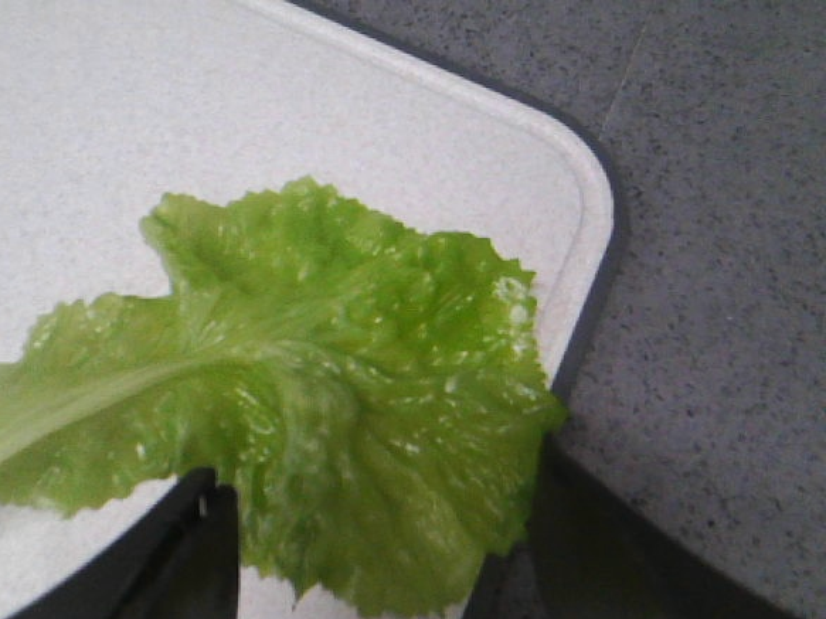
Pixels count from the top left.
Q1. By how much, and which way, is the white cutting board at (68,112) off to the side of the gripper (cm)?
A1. Left: 10.0 cm

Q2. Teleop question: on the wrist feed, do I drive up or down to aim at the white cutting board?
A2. Up

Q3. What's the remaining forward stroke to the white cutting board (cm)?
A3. Approximately 13.7 cm

